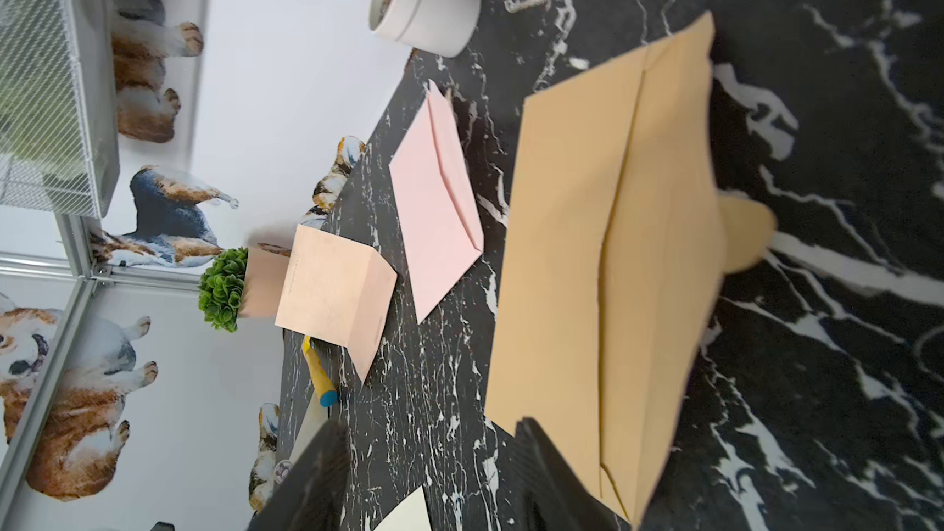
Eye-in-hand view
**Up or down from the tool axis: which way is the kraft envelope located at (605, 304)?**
down

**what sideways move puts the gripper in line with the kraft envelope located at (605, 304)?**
right 91 millimeters

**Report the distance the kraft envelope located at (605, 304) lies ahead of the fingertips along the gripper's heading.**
roughly 95 millimeters

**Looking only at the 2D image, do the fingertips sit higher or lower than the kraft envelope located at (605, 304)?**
lower

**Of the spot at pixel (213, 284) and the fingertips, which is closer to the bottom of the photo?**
the fingertips

